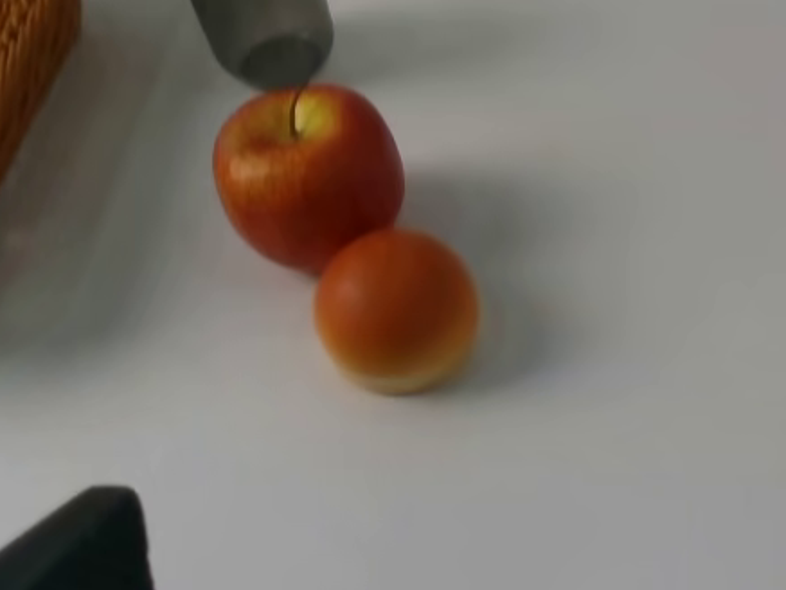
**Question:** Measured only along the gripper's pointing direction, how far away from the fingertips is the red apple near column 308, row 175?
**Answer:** about 31.2 centimeters

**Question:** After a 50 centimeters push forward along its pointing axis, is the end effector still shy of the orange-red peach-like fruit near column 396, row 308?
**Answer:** no

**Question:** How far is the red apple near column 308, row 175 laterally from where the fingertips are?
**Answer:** 9.4 centimeters to the left

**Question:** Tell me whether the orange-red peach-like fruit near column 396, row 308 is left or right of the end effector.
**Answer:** left

